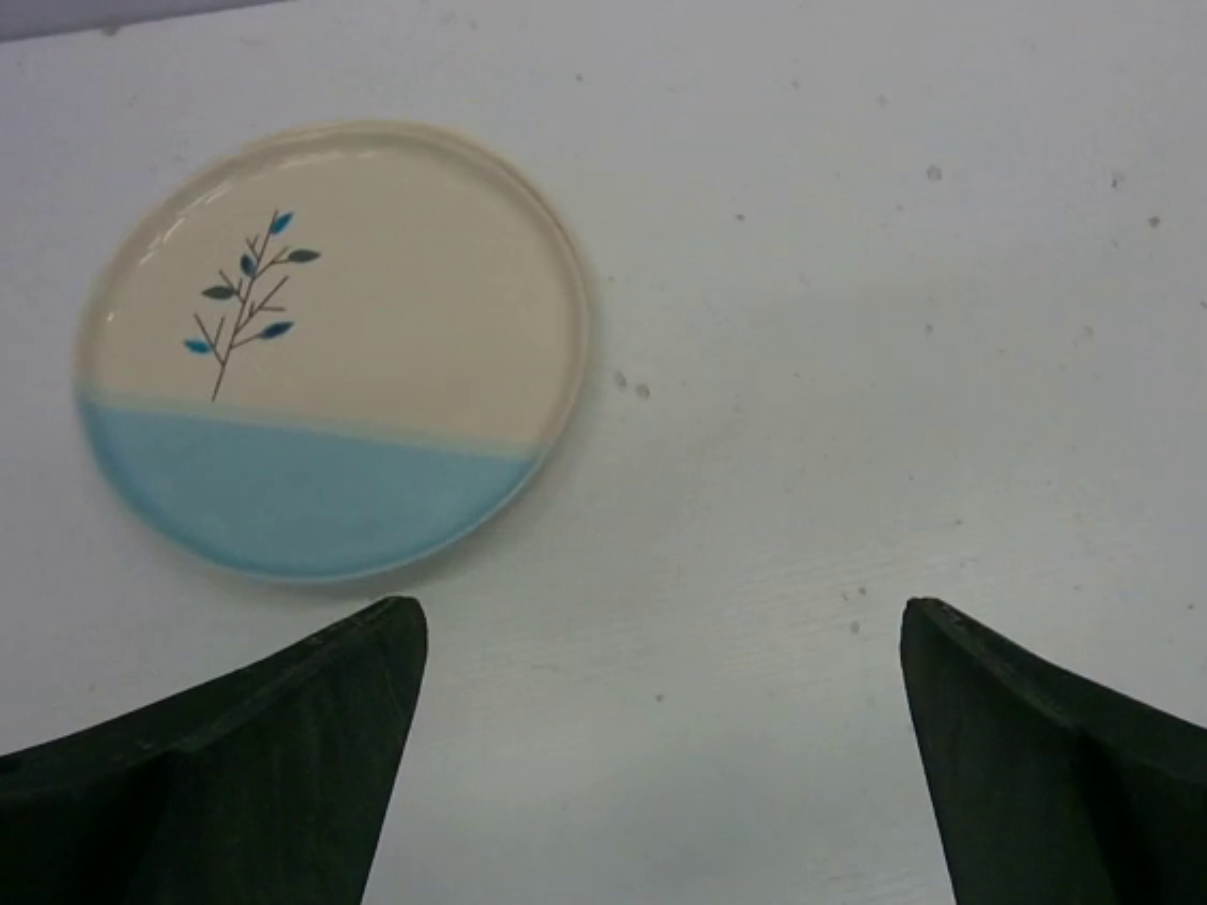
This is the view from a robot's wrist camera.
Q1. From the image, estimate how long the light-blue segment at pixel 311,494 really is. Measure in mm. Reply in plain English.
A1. Taking its longest dimension, the light-blue segment at pixel 311,494 measures about 149 millimeters.

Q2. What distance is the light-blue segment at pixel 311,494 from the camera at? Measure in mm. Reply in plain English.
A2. The light-blue segment at pixel 311,494 sits 340 millimeters from the camera.

